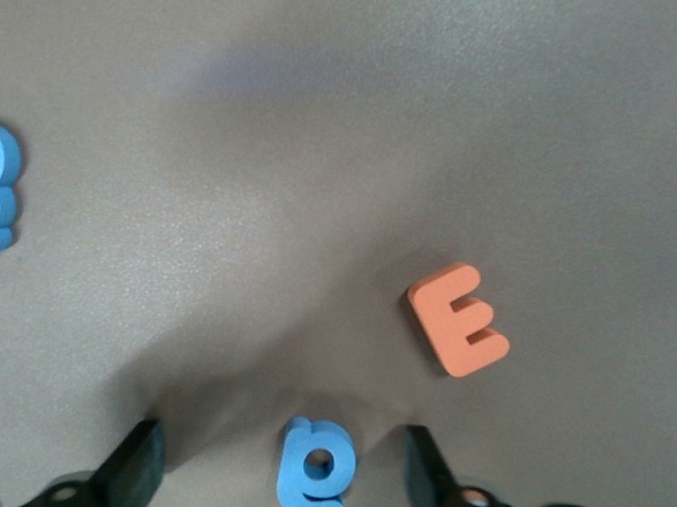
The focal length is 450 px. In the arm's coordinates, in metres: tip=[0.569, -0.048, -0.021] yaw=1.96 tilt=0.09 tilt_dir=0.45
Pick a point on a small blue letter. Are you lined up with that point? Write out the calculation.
Small blue letter: pixel (314, 468)
Where the gripper would land: (283, 449)
Gap right in the image ~ 0.012 m
Gap up in the image ~ 0.002 m
Image right, in the arm's axes = (cos(yaw), sin(yaw)) = (cos(1.96), sin(1.96)) = (-0.379, 0.925)
Image up, in the arm's axes = (-sin(yaw), cos(yaw)) = (-0.925, -0.379)
Move = gap right * image right + gap up * image up = 0.012 * (-0.379, 0.925) + 0.002 * (-0.925, -0.379) = (-0.006, 0.010) m
Goal = tip + move = (0.569, -0.048) + (-0.006, 0.010) = (0.563, -0.038) m
Length of the move = sqrt((-0.006)**2 + 0.010**2) = 0.012 m
Lined up (within 0.02 m)? 0.012 < 0.02, so yes
